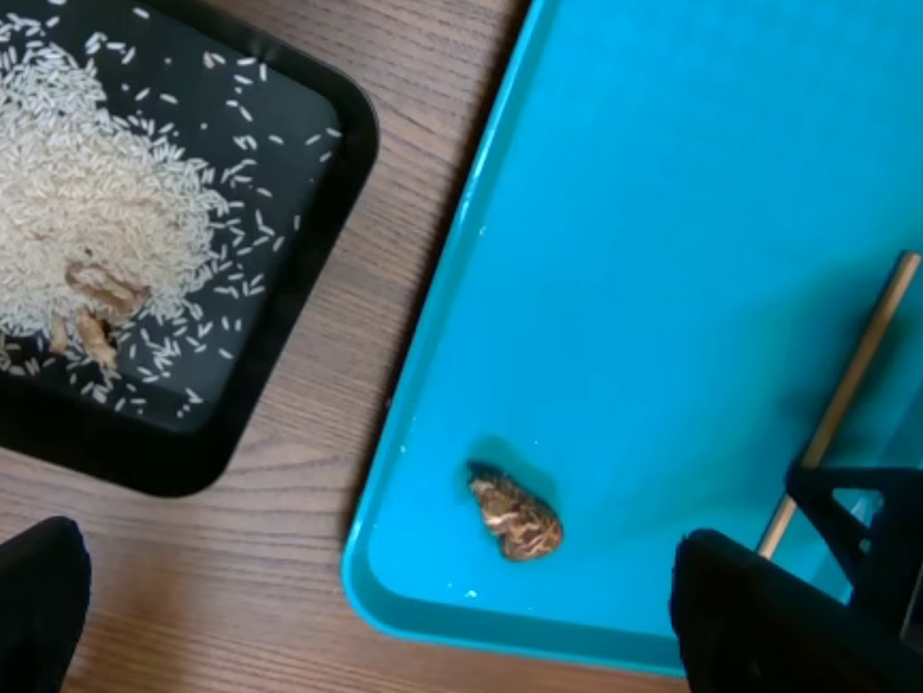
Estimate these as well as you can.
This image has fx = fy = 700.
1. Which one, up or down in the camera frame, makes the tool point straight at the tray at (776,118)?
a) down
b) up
b)
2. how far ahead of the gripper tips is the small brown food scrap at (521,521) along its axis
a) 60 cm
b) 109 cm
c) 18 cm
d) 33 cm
c)
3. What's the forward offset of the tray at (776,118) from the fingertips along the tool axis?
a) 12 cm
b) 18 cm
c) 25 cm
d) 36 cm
c)
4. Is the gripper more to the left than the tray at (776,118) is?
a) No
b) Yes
b)
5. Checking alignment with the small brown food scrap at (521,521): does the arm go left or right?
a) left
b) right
b)
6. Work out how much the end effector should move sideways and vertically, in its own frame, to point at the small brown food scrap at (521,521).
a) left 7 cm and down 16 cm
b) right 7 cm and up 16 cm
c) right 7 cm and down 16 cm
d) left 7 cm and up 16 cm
c)
